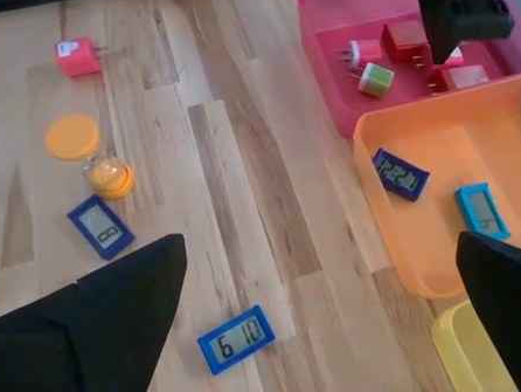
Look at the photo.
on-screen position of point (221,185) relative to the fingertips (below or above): above
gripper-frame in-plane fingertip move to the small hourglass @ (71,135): left: 19.9 cm, down: 2.0 cm
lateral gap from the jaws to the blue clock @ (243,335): left: 5.6 cm
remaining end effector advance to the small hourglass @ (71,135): 21.7 cm
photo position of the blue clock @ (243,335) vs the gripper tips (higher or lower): lower
